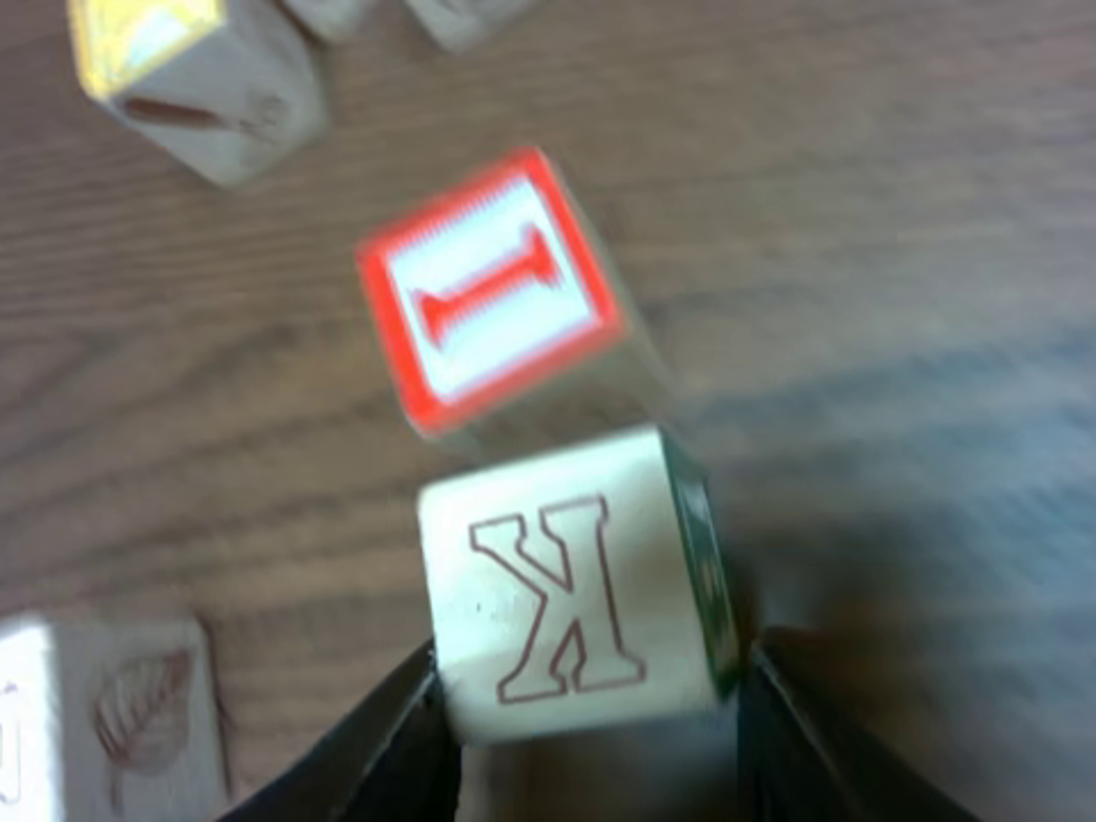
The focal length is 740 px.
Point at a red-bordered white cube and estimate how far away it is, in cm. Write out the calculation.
Pixel: (501, 309)
Edges: (383, 346), (592, 237)
Size in the image = √((592 - 383)² + (346 - 237)²) = 236 px
Real size ≈ 3.0 cm
Distance = focal length × real size / size in the image = 740 × 3.0 / 236 = 9.4 cm
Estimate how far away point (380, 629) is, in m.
0.119
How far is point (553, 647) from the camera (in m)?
0.079
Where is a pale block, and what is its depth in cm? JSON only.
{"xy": [197, 67], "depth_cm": 13.1}
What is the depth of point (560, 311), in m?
0.089
